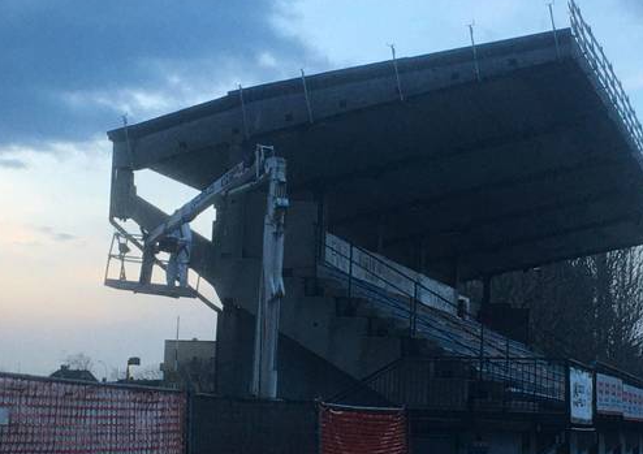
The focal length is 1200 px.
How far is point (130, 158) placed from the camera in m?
30.5

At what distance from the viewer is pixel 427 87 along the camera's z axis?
2865cm

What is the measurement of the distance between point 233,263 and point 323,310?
2669 millimetres

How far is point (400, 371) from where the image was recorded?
28199 millimetres

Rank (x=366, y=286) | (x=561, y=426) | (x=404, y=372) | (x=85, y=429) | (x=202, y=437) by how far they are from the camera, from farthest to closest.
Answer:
1. (x=366, y=286)
2. (x=404, y=372)
3. (x=561, y=426)
4. (x=202, y=437)
5. (x=85, y=429)

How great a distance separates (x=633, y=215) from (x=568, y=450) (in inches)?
691

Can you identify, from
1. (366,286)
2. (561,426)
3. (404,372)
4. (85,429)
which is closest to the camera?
(85,429)

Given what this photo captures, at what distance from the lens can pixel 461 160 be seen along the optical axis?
3445cm

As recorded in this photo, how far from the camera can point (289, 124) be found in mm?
29127

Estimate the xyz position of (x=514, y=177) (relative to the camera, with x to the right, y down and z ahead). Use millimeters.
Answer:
(5959, -1526, 36844)

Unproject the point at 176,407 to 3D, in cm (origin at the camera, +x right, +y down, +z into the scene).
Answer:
(-154, 192, 1274)

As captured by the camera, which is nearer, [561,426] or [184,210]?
[561,426]

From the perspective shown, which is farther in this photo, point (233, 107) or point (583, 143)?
point (583, 143)

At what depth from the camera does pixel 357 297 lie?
3115 cm

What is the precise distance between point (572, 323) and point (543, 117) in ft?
115

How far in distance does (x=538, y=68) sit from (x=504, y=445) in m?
9.24

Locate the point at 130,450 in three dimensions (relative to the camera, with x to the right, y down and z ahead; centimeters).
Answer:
(-189, 221, 1186)

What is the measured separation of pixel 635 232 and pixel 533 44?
842 inches

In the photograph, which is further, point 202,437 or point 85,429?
point 202,437

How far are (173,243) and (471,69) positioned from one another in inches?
329

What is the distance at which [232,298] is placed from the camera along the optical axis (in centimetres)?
3110

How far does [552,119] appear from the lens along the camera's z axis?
32.1m

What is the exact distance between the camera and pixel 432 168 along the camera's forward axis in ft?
114
